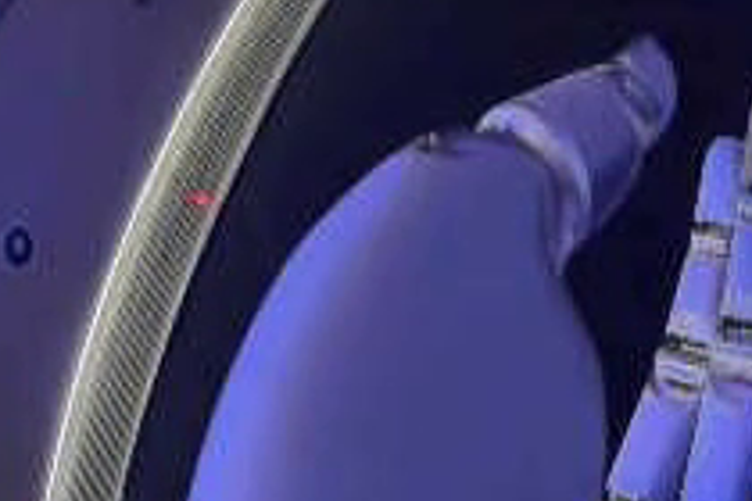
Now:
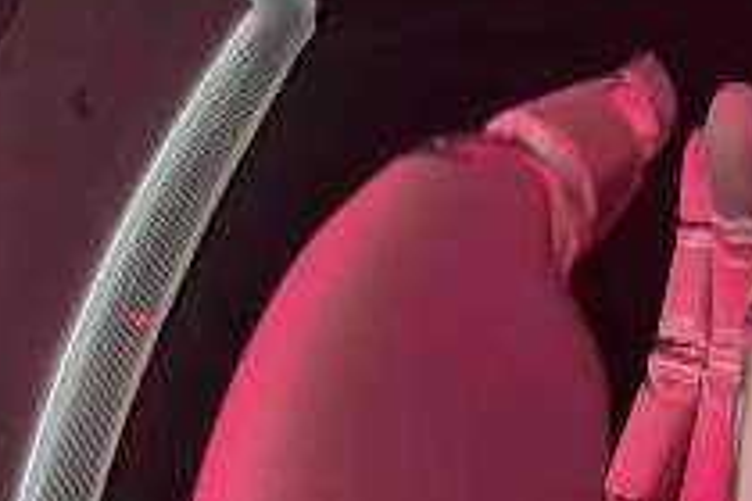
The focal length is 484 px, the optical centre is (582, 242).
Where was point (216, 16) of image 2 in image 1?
out of view
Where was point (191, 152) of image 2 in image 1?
[250, 39]
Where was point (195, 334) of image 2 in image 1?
[251, 217]
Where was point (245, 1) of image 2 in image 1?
out of view
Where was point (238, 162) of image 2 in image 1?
[297, 50]
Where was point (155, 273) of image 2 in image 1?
[214, 156]
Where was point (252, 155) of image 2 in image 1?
[311, 43]
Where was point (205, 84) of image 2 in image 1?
out of view
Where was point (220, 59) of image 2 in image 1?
out of view
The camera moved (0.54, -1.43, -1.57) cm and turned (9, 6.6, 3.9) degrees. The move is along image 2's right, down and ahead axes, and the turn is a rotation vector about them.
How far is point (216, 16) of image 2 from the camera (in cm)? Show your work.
Match in image 1: out of view, so can't triangulate
Estimated depth ≈ 145.1 cm
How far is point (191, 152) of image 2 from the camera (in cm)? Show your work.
Match in image 1: (250, 39)
Lens distortion: too large to triangulate
Estimated depth ≈ 129.3 cm
